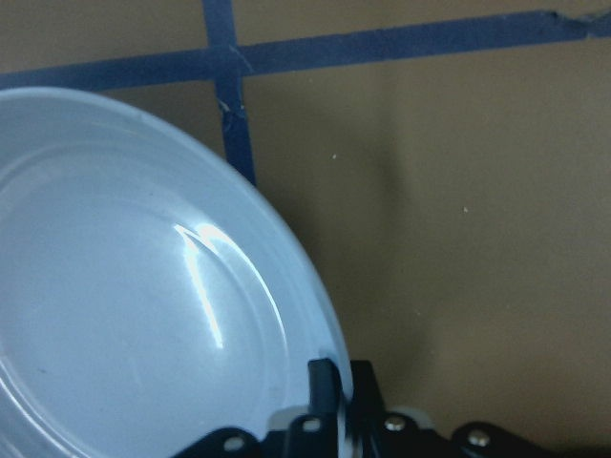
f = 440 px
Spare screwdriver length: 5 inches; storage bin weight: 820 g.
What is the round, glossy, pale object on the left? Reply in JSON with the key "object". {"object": "plate"}
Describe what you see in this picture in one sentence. A shiny, pale bluish-white plate is held at its rim by a black gripper above a brown surface marked with crossing strips of blue tape.
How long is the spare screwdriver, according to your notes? 5 inches
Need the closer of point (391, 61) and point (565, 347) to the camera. point (391, 61)
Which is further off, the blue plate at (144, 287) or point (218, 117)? the blue plate at (144, 287)
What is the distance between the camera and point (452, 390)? about 182mm
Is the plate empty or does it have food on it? It's empty.
